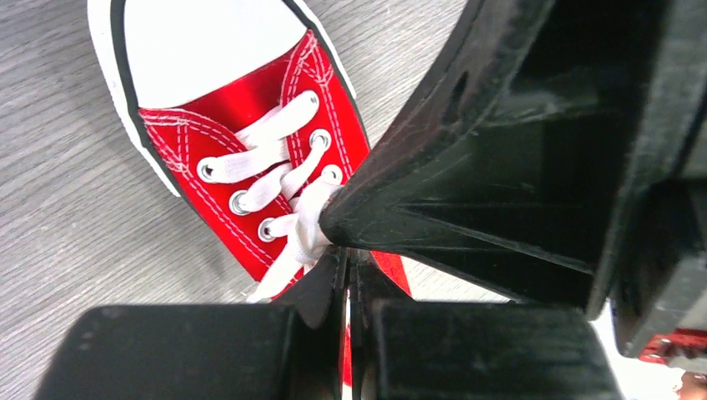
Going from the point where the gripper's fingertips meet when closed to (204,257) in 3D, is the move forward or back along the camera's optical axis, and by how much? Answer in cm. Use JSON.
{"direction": "forward", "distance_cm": 3.3}

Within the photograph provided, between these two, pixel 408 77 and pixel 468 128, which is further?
pixel 408 77

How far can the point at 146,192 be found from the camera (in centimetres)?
16.1

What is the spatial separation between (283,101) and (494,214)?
0.297 feet

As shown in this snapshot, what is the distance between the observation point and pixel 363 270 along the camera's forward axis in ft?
0.346

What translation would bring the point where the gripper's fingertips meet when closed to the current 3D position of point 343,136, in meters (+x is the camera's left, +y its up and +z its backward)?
(0.001, 0.046, -0.008)

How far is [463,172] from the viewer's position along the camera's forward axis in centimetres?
7.8

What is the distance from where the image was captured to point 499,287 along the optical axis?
9.5 cm

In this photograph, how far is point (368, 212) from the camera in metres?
0.099

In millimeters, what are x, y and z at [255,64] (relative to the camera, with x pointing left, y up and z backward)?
(35, 48, -128)

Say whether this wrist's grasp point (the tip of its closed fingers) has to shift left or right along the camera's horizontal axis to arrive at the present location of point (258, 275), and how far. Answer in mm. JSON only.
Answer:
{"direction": "left", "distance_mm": 37}

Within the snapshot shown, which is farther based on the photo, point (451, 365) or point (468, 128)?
point (468, 128)

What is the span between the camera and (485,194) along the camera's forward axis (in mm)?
82

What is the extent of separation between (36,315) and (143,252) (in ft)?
0.157

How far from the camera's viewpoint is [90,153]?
0.481ft

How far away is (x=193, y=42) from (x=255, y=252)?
7.7 centimetres

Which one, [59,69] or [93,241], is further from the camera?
[93,241]

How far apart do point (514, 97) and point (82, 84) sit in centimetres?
16.0

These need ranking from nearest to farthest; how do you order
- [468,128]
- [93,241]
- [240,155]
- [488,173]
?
[468,128] → [488,173] → [240,155] → [93,241]

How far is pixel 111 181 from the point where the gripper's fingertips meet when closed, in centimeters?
10.4

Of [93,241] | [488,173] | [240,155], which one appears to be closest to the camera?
[488,173]

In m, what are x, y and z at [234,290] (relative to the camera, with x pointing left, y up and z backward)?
(0.065, -0.049, -0.196)

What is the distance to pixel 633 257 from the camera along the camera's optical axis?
60 mm

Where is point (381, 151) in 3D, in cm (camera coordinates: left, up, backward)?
(-0.7, 1.2, -8.8)

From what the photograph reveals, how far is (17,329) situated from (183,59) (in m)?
0.139

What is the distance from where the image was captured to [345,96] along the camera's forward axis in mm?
159
